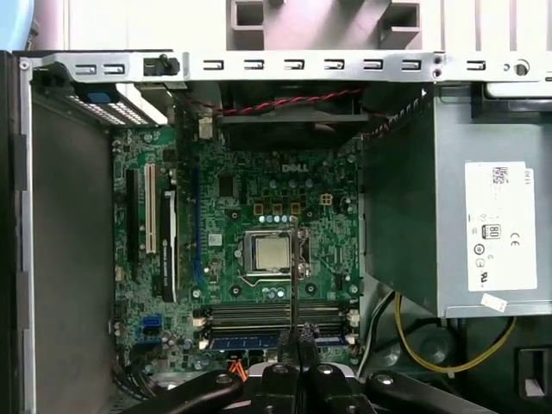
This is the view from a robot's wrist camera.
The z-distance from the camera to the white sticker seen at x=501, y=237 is 20.6 cm.
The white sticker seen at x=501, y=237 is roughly 4.3 cm across.
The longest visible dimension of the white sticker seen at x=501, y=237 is 7.7 cm.
